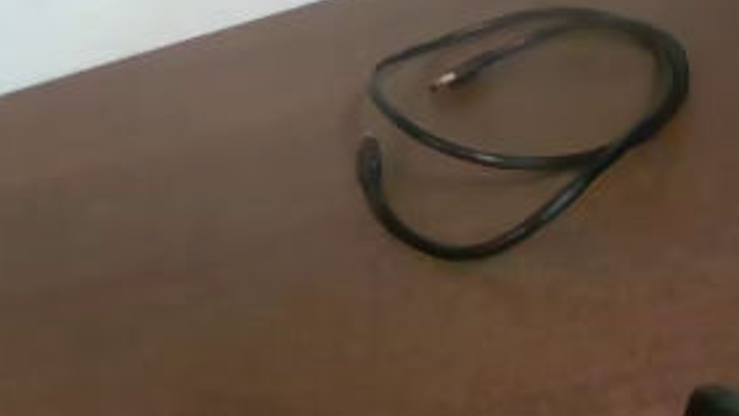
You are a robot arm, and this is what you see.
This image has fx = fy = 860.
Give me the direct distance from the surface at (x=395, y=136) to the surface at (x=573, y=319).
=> The 3D distance between the surface at (x=395, y=136) and the surface at (x=573, y=319) comes to 15.6 cm.
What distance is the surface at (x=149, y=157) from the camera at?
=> The z-distance from the camera to the surface at (x=149, y=157) is 50.0 cm.
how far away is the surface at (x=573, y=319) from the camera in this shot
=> The depth of the surface at (x=573, y=319) is 33.0 cm.
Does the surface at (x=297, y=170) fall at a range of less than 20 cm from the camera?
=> no
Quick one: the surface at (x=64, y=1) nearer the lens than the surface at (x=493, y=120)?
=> no
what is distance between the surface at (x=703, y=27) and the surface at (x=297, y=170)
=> The distance of the surface at (x=703, y=27) from the surface at (x=297, y=170) is about 22.4 cm.
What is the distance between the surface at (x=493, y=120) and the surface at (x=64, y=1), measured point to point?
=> A string stretched from the surface at (x=493, y=120) to the surface at (x=64, y=1) would measure 33.4 cm.
